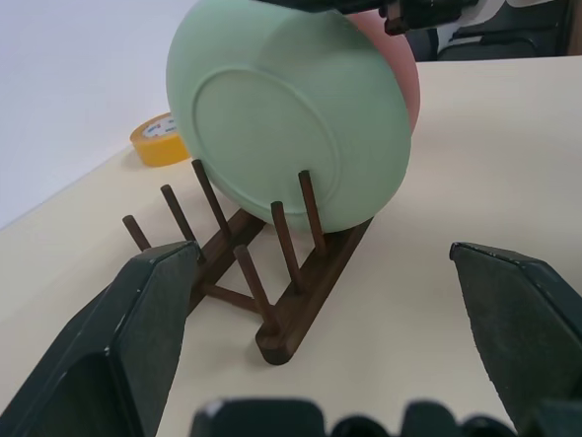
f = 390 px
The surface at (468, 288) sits 3.8 in from the camera.
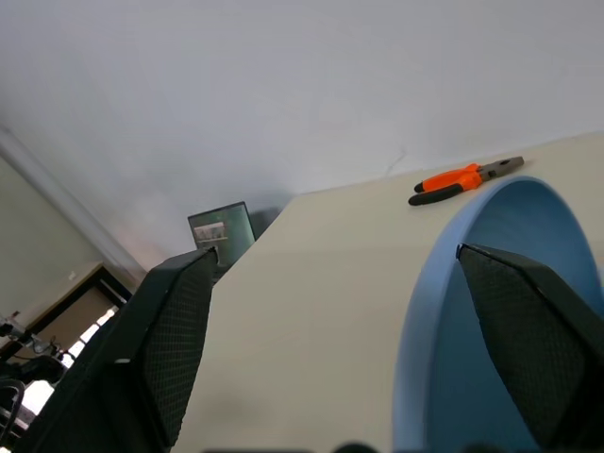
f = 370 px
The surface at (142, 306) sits 2.7 in from the camera.
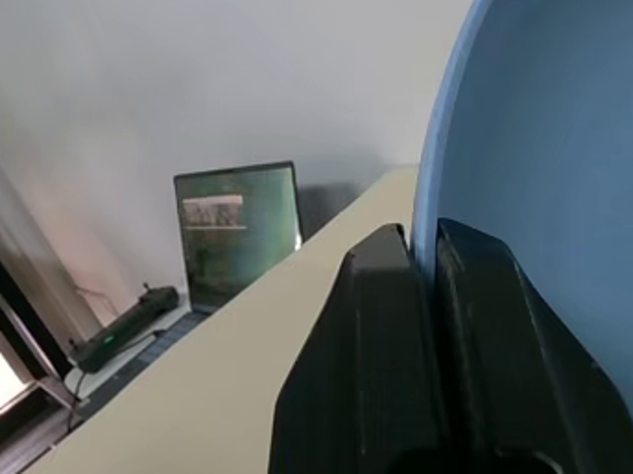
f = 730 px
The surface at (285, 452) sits 2.6 in from the camera.
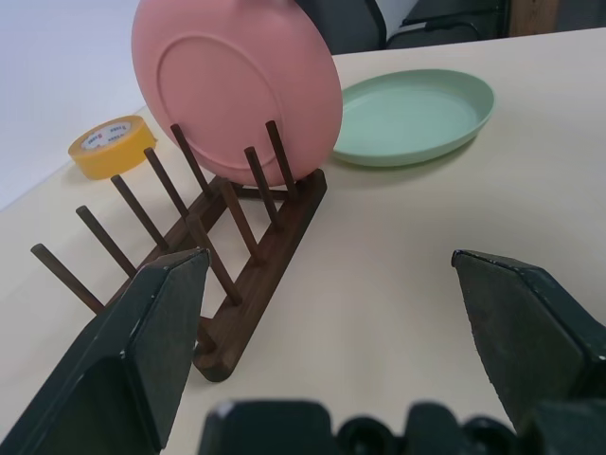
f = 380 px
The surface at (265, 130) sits 11.0 in from the camera.
